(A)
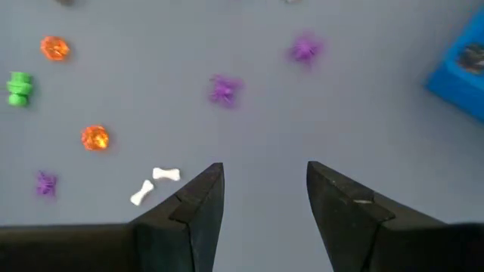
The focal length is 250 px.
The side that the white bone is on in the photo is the left.
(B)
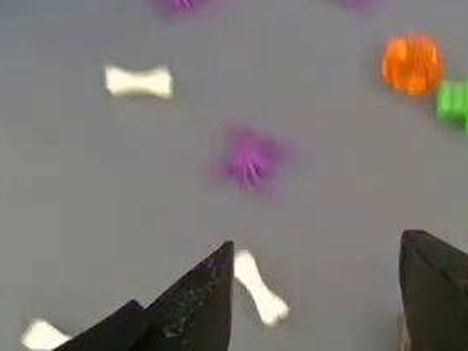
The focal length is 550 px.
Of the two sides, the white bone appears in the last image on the left.
